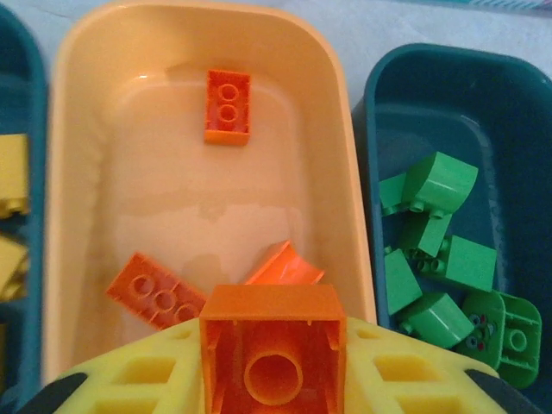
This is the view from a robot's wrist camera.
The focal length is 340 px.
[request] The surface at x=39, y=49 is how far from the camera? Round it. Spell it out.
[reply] seven inches
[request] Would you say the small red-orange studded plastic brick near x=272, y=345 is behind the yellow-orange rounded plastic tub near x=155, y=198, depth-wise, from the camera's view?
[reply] nope
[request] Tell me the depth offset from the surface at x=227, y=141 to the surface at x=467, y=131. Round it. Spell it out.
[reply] two inches
